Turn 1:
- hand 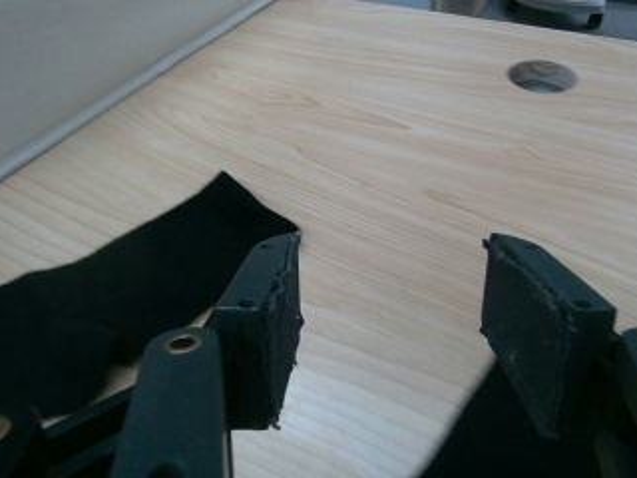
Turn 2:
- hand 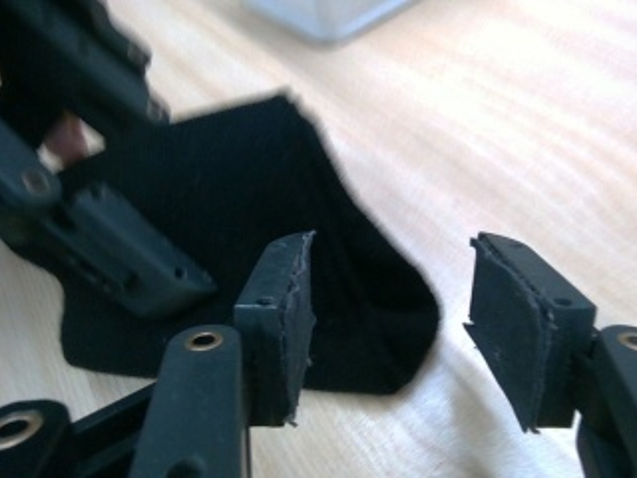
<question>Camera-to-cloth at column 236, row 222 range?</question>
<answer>Roughly 12.1cm from the viewpoint.</answer>
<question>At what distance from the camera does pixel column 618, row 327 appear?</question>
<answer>Close to 6.4cm.</answer>
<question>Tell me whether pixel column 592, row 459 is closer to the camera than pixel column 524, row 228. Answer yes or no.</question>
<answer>Yes.</answer>
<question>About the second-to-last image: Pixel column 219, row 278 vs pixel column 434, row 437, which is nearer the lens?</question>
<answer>The nearer one is pixel column 434, row 437.</answer>
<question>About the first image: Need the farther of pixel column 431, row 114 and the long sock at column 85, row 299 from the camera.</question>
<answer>It's pixel column 431, row 114.</answer>
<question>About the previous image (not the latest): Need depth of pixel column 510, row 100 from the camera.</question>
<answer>Estimated at 29.1cm.</answer>
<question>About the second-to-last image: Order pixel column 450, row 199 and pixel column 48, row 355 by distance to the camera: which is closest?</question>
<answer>pixel column 48, row 355</answer>
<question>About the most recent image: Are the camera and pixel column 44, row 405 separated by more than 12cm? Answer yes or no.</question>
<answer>No.</answer>
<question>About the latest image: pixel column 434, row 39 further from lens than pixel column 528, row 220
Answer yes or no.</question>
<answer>Yes.</answer>
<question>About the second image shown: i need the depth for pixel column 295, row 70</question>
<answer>Roughly 23.4cm.</answer>
